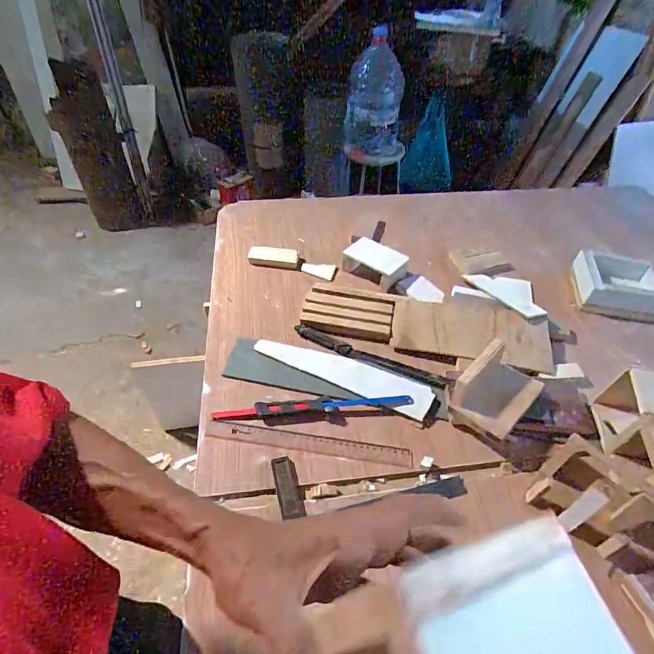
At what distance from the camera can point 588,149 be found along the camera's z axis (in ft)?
6.796

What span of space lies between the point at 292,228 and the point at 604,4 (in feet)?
5.515

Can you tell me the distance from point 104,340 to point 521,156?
228.7 cm

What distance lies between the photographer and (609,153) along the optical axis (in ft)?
6.643

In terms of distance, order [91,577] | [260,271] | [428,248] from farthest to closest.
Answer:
[428,248], [260,271], [91,577]

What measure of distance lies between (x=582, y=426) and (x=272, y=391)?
1.587ft

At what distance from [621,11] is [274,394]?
6.766 feet

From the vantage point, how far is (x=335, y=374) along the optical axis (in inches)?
27.00

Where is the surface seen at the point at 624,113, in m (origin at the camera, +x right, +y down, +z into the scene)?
(1.358, -0.971, 1.883)

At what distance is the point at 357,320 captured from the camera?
0.778 meters

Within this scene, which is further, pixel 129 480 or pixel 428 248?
pixel 428 248

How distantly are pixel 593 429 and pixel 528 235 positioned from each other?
0.541 metres

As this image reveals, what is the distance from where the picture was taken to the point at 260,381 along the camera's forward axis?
0.688 metres

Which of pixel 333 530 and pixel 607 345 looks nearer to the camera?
pixel 333 530

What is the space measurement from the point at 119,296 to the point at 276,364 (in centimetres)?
153.9

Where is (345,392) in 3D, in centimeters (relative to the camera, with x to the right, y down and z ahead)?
(2.9, 10.6, 66.4)

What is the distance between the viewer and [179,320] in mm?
1883

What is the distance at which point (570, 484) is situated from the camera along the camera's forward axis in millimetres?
552

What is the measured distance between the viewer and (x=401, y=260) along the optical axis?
849 millimetres

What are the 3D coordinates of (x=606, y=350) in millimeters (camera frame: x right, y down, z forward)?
(525, 44, 777)

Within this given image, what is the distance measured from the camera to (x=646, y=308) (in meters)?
0.808

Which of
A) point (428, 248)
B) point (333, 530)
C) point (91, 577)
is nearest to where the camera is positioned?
point (333, 530)

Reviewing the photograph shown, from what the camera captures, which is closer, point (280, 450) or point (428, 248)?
point (280, 450)
